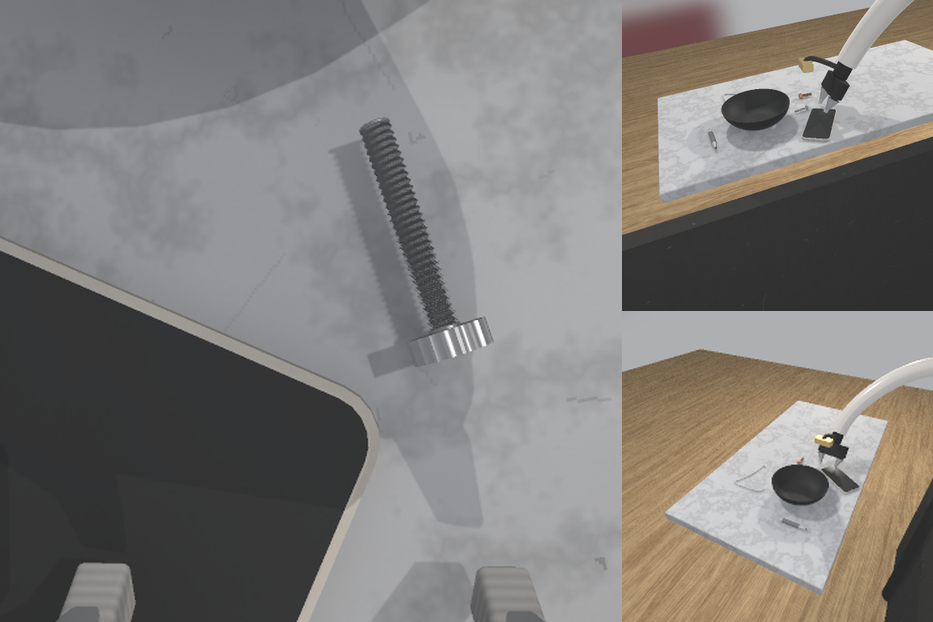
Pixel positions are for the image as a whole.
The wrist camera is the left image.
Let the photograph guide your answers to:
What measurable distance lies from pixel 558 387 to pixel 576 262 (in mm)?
23

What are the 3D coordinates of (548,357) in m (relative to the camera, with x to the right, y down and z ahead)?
(0.044, 0.009, 0.127)

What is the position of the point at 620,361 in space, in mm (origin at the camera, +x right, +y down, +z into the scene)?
(56, 9, 126)

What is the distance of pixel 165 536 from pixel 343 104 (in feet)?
0.28

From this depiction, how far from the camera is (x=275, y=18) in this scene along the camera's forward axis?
0.438 feet

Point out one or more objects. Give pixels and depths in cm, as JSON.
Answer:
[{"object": "bolt", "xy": [419, 254], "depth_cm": 12.0}, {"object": "phone", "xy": [98, 445], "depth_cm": 12.4}]

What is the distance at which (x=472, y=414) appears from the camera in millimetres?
128

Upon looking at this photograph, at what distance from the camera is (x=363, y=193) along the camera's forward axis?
0.429ft

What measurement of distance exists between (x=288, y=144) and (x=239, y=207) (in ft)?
0.05

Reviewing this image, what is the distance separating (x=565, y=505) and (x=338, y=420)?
1.77 inches

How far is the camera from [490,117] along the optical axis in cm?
13.0

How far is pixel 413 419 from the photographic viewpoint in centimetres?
12.8

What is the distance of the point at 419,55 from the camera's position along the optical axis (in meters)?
0.13

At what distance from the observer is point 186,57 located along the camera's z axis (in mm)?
135

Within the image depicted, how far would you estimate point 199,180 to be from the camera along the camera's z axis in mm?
133
